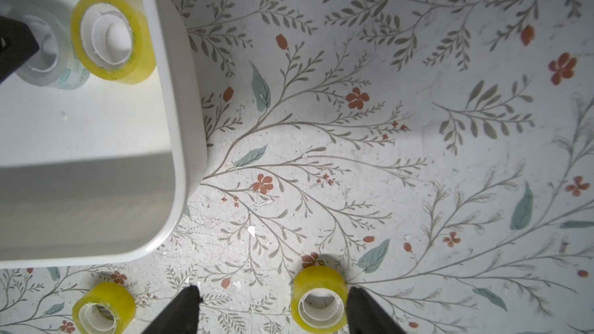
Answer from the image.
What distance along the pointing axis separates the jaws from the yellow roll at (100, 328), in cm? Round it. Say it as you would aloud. Six centimetres.
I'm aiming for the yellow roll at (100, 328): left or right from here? Left.
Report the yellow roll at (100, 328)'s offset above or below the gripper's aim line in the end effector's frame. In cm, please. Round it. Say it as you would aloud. Down by thirteen centimetres.
